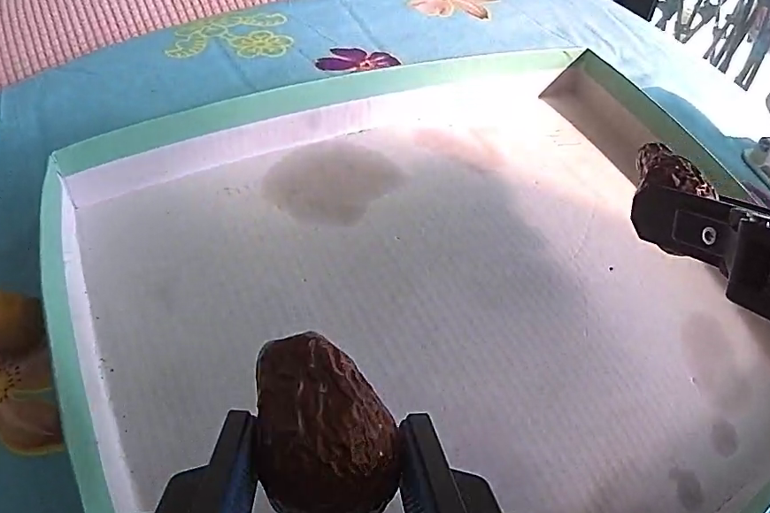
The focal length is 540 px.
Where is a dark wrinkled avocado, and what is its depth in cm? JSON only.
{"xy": [325, 439], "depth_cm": 10.5}
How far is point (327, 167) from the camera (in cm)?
23.7
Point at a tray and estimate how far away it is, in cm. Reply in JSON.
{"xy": [59, 296], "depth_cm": 16.2}
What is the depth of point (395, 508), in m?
0.151
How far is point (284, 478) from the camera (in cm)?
10.5
